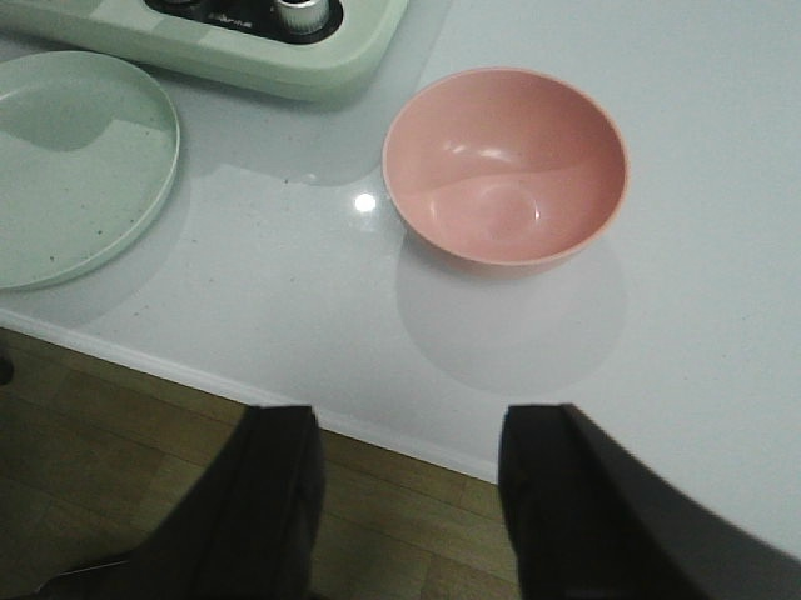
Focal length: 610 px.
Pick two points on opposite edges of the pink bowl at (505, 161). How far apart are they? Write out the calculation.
True size ~ 13.0 cm
Edge pixels: (384, 155), (624, 178)
Size in the image = sqrt((624 - 384)**2 + (178 - 155)**2) = 241 px
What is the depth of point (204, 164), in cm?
41.1
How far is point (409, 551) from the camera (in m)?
1.01
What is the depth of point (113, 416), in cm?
115.3
